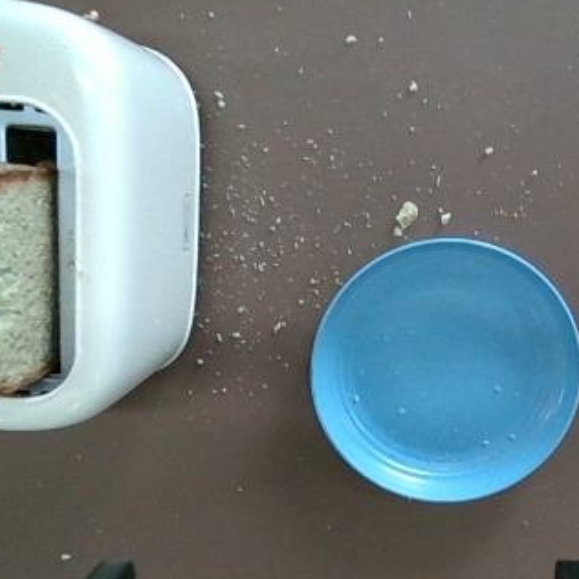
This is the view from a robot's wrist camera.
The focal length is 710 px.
- Is the blue plate at (446, 372) too wide relative to a 4 inches gripper opening?
A) No
B) Yes
- B
- Does the blue plate at (446, 372) need moving right or left to be centred horizontally in the frame?
A) right
B) left
- B
